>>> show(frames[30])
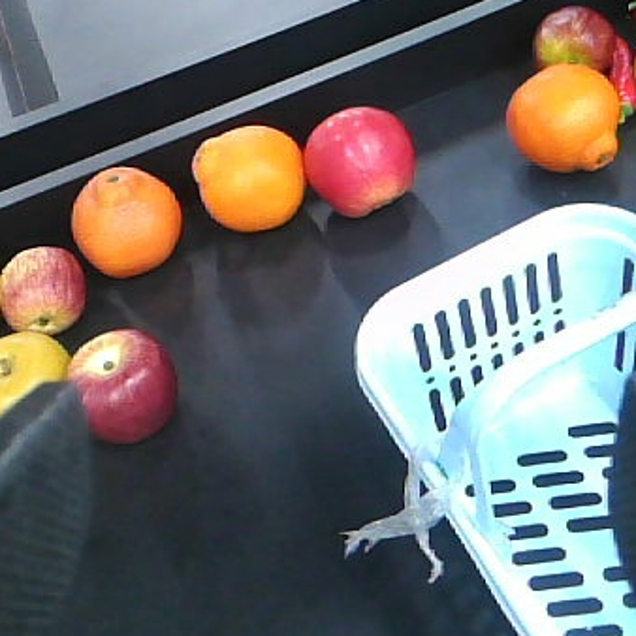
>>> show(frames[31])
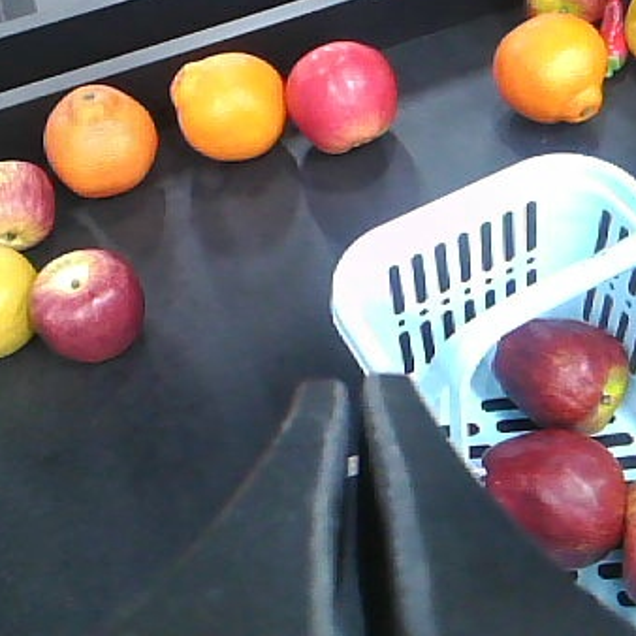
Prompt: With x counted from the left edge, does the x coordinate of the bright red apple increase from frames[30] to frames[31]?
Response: no

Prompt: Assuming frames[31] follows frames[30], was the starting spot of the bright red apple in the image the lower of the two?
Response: no

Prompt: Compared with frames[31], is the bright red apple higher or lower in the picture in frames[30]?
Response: higher

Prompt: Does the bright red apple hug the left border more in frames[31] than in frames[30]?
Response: yes

